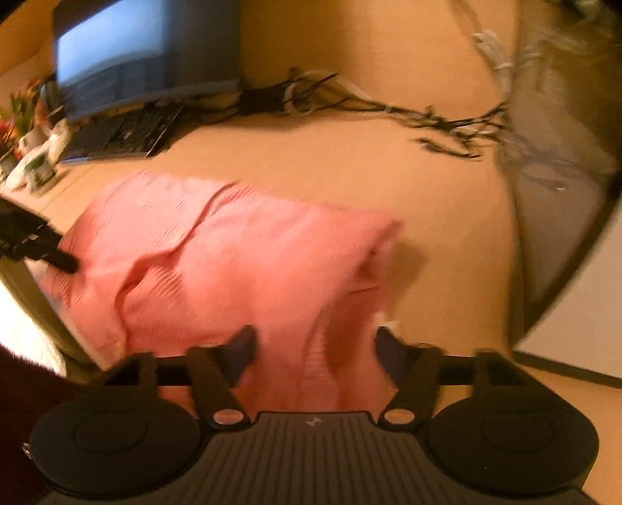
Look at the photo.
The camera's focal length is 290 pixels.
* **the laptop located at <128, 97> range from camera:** 16.6 inches
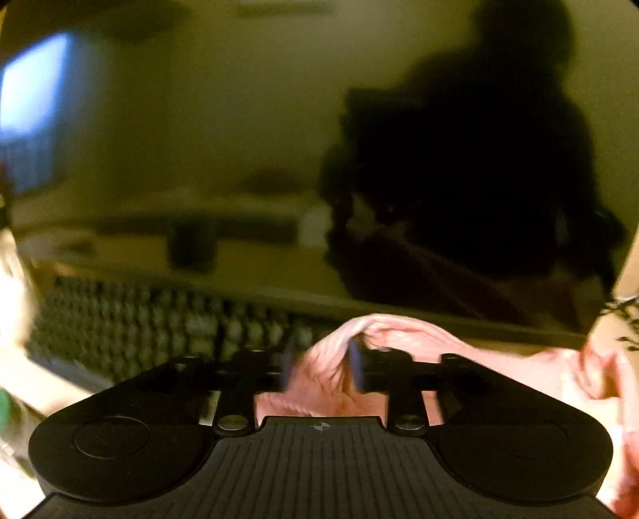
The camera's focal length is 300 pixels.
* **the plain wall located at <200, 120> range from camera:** 6.5 inches
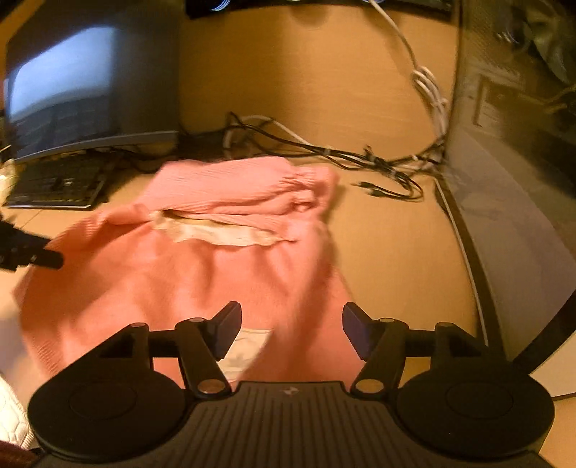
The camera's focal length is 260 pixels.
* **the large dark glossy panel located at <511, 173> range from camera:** 6.9 inches
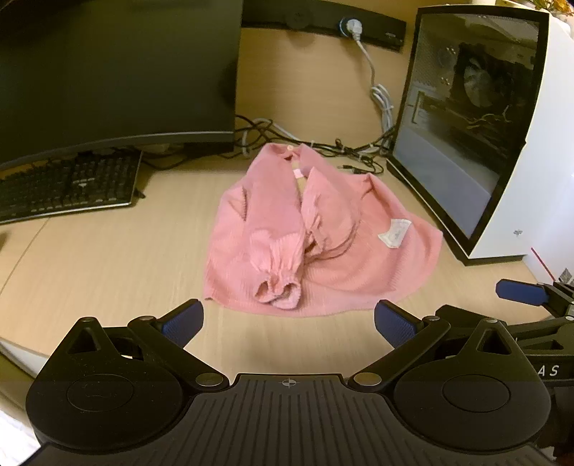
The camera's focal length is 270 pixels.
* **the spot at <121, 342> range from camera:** 3.0 inches
